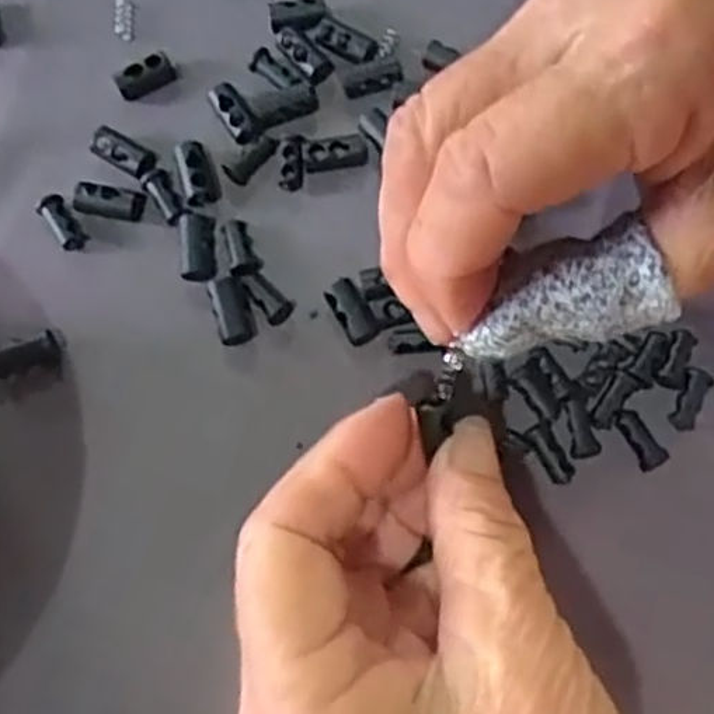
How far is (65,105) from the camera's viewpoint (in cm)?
28.4

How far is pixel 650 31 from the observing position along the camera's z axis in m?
0.150

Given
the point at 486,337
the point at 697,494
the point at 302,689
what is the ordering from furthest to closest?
1. the point at 697,494
2. the point at 486,337
3. the point at 302,689

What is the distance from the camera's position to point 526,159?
16.1 centimetres

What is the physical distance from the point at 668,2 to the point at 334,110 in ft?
0.489

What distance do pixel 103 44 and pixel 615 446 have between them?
0.198 meters

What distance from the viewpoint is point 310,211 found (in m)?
0.274

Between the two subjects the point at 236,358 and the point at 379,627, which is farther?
the point at 236,358

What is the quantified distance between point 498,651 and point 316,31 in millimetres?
200

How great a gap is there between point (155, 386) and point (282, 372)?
35 millimetres

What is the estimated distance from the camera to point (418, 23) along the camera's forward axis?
0.949ft

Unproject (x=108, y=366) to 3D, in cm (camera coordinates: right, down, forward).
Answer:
(-6.9, 0.3, 26.2)

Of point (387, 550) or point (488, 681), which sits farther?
point (387, 550)

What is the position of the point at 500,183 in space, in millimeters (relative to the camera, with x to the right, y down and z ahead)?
(26, -31, 163)

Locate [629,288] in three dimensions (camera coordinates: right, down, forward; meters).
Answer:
(0.055, -0.014, 0.181)

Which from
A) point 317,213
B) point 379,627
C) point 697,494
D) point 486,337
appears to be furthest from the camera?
point 317,213

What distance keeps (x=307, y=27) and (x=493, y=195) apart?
0.488 ft

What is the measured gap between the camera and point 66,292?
0.270 metres

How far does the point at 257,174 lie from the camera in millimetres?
279

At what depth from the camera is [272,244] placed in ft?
0.894

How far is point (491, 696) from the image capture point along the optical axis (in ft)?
0.541

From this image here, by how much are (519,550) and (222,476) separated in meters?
0.100
